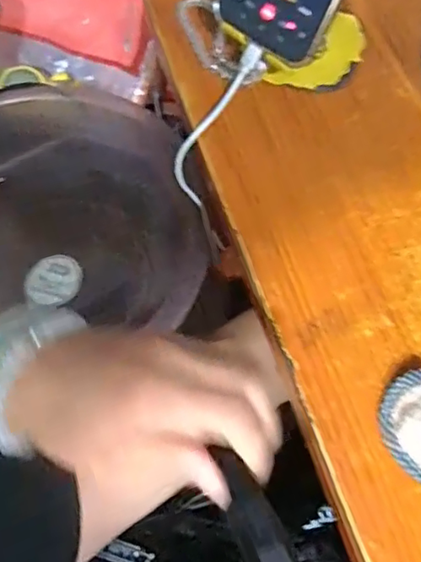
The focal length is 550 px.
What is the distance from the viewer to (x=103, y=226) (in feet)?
2.125

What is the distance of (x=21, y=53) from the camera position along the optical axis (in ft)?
2.629

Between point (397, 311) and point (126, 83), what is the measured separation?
51.1 cm

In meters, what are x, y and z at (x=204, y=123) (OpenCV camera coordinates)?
(-0.004, -0.109, 0.369)

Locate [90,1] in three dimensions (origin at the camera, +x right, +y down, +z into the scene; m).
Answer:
(-0.173, -0.404, 0.763)

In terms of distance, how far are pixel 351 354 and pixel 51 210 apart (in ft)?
1.502

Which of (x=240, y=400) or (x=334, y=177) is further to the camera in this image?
(x=334, y=177)

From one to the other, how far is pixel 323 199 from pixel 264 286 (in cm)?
7.2

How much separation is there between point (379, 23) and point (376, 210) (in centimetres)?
16.9

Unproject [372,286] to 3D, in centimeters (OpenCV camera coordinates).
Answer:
(9.9, 0.2, 33.3)

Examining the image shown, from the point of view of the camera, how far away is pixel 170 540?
62.5 cm

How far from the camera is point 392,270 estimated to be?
0.336 meters

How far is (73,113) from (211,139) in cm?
39.7

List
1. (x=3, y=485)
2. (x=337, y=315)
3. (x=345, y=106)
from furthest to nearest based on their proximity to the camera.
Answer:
1. (x=3, y=485)
2. (x=345, y=106)
3. (x=337, y=315)

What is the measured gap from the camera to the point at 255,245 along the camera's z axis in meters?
0.344

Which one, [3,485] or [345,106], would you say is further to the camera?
[3,485]

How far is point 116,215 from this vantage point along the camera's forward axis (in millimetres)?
646

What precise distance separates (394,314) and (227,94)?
7.30 inches

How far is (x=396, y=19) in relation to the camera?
1.353ft

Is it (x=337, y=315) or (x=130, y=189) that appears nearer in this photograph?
(x=337, y=315)

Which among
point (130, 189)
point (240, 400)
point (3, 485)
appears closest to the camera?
point (240, 400)

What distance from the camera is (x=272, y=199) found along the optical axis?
0.354 metres

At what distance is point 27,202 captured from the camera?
26.63 inches
